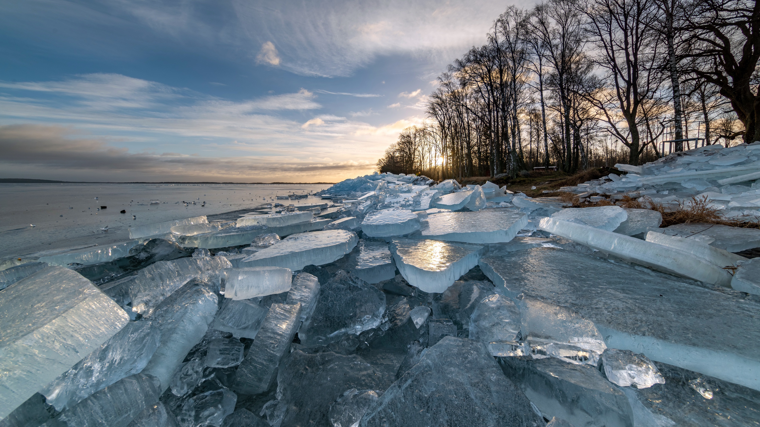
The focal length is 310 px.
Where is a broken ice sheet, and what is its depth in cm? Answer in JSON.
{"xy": [104, 365], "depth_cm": 90.5}
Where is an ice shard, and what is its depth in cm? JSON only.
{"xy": [639, 251], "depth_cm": 153.8}
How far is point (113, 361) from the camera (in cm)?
91.7
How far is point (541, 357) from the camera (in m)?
0.946
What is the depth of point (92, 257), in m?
1.962
